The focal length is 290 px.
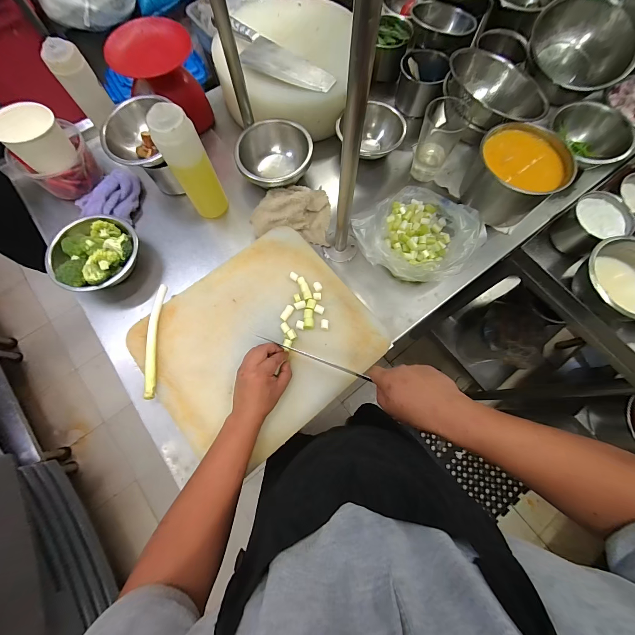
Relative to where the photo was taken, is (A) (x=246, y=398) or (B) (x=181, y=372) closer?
(A) (x=246, y=398)

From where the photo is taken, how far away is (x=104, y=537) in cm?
119.9

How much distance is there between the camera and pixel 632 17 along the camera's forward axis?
0.634 metres

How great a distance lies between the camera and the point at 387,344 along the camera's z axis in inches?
21.56

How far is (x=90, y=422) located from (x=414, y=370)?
5.050 feet

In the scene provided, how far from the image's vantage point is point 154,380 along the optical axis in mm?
507

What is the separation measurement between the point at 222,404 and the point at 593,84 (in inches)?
43.65

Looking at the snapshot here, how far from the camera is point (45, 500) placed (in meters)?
0.927

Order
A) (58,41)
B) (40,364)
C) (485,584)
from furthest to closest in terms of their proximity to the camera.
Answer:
(40,364), (58,41), (485,584)

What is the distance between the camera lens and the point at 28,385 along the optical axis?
1349 mm

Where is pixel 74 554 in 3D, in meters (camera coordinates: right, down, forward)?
(-0.754, 0.735, 0.901)

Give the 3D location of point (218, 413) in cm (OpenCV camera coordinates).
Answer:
(-17.2, 16.6, 50.4)

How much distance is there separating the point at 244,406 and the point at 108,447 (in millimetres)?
1274

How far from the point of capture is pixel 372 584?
0.215 metres

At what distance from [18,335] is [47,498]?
0.896m

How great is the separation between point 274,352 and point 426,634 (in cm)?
37.7

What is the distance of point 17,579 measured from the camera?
0.743 m

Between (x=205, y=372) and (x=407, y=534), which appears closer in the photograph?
(x=407, y=534)

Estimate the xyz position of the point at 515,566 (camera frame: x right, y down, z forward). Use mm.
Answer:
(140, 176, 205)

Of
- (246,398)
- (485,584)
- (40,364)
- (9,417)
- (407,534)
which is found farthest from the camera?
(40,364)

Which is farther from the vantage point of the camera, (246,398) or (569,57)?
(569,57)

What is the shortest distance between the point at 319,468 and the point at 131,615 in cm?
19.7

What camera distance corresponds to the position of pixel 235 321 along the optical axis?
553 mm
